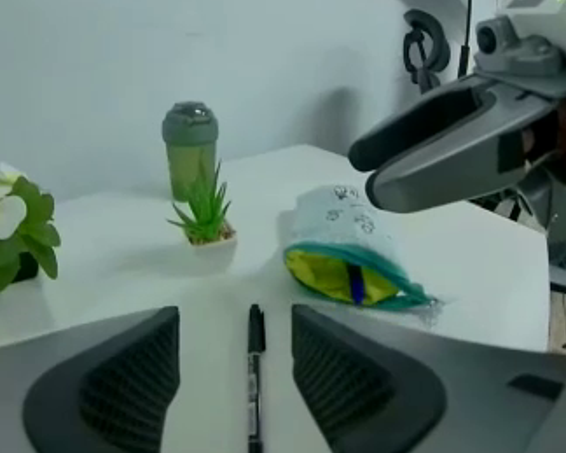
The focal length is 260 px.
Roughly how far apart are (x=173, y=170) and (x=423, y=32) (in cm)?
78.8

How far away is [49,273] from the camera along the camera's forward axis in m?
0.15

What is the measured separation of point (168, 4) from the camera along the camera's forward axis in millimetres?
374

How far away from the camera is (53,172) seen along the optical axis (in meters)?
0.38

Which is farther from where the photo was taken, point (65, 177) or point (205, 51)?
point (205, 51)

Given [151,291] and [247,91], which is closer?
[151,291]

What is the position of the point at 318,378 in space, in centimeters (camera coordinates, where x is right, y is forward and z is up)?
(1.3, 8.7, -5.1)

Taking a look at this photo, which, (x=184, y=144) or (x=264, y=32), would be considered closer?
(x=184, y=144)

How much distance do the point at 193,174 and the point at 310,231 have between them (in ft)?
0.65

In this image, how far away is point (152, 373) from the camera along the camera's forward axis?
0.08 meters

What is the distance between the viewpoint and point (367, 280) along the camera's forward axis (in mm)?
260

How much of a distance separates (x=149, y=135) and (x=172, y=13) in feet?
0.87

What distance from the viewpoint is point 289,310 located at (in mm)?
249

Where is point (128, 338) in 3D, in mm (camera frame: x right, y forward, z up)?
(-42, 66, -34)

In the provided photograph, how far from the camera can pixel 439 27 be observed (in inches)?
19.77

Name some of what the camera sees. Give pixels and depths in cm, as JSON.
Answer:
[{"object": "blue pen", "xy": [358, 280], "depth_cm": 26.3}]

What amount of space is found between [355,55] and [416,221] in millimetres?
744

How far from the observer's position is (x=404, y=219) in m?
0.41
